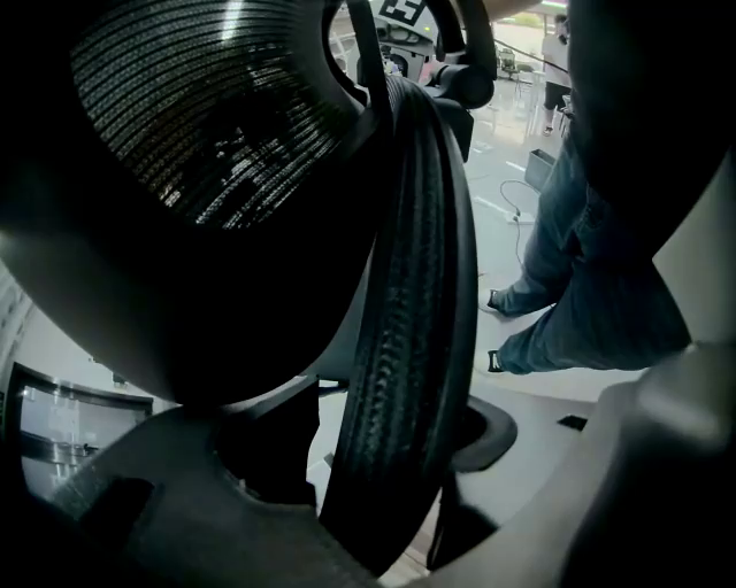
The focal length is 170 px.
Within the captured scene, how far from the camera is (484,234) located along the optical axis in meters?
1.057

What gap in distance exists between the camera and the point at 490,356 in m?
0.799

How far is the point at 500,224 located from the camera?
3.422 ft

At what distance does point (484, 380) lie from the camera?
766mm

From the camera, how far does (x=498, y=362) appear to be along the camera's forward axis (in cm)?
74.3

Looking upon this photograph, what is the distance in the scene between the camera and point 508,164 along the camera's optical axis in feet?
3.922

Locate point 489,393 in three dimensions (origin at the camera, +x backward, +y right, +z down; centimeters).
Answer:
(-72.9, 63.2, 53.2)

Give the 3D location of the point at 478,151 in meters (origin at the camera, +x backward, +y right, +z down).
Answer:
(-1.375, 1.186, -1.525)

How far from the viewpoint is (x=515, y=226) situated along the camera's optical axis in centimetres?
99.6

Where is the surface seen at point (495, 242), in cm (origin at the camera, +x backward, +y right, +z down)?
(-101.6, 86.4, -33.9)

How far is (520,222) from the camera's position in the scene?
0.991 meters

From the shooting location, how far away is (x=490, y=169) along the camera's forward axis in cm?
123.9
